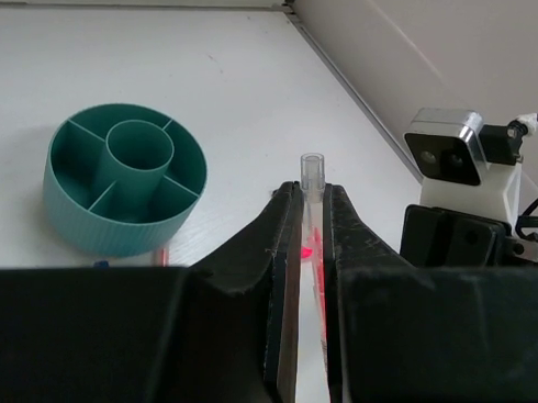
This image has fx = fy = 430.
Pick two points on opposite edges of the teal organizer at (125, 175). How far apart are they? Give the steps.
Actual size ≈ 15.7 cm
Opposite edges: (114, 256), (135, 106)
Size in the image = √((135 - 114)² + (256 - 106)²) = 151 px
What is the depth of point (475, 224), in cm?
22.5
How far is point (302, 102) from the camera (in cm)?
78.9
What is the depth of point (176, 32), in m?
0.722
